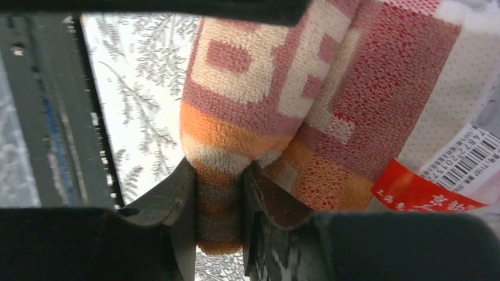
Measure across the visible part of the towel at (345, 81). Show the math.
Real span ≈ 11.2 cm
Edge pixels: (190, 162), (484, 10)
Span in the image = √((484 - 190)² + (162 - 10)²) = 331 px
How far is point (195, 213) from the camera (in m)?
0.117
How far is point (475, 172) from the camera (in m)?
0.092
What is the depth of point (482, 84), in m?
0.094
